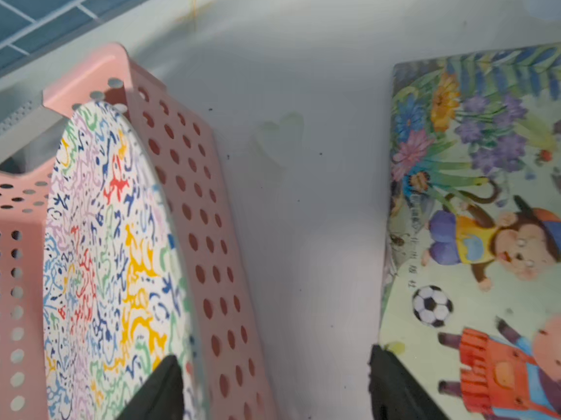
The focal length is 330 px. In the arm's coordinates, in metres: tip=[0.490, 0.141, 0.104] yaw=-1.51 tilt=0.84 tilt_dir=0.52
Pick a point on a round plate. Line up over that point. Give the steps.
Round plate: at (104, 254)
Where the gripper would land: (346, 326)
Gap right in the image ~ -0.108 m
Gap up in the image ~ 0.034 m
Image right, in the arm's axes = (cos(yaw), sin(yaw)) = (cos(-1.51), sin(-1.51)) = (0.061, -0.998)
Image up, in the arm's axes = (-sin(yaw), cos(yaw)) = (0.998, 0.061)
Move = gap right * image right + gap up * image up = -0.108 * (0.061, -0.998) + 0.034 * (0.998, 0.061) = (0.027, 0.110) m
Goal = tip + move = (0.490, 0.141) + (0.027, 0.110) = (0.517, 0.251) m
Length of the move = sqrt(0.027**2 + 0.110**2) = 0.113 m
Lined up to begin with (within 0.02 m)? 0.113 >= 0.02, so no
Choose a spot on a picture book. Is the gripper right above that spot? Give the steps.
Picture book: at (555, 230)
Where the gripper would land: (346, 326)
Gap right in the image ~ 0.095 m
Gap up in the image ~ 0.042 m
Image right, in the arm's axes = (cos(yaw), sin(yaw)) = (cos(-1.51), sin(-1.51)) = (0.061, -0.998)
Image up, in the arm's axes = (-sin(yaw), cos(yaw)) = (0.998, 0.061)
Move = gap right * image right + gap up * image up = 0.095 * (0.061, -0.998) + 0.042 * (0.998, 0.061) = (0.048, -0.092) m
Goal = tip + move = (0.490, 0.141) + (0.048, -0.092) = (0.538, 0.049) m
Length of the move = sqrt(0.048**2 + (-0.092)**2) = 0.104 m
Lined up (within 0.02 m)? 0.104 >= 0.02, so no
